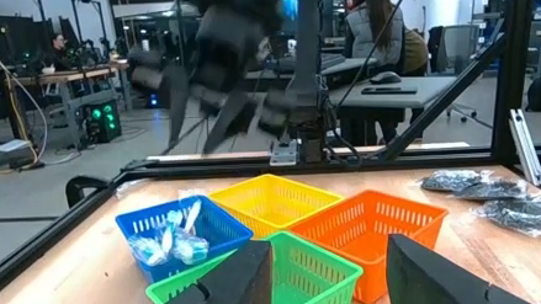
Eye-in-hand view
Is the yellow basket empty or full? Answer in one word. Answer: Empty
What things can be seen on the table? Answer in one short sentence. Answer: There are blue, yellow, orange and green baskets, along with some plastic-wrapped items.
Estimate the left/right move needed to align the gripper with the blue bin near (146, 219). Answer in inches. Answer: left 7.5 inches
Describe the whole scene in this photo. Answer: Colorful plastic baskets sit on a light wooden table with a black frame around it, and dark gripper fingers reach in from the bottom edge. Some plastic-wrapped items lie on the right side of the table, and a blurry dark object hangs above it. Behind the table is a workspace with desks, chairs, computer equipment and people.
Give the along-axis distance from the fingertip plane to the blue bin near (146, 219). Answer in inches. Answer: 13.8 inches
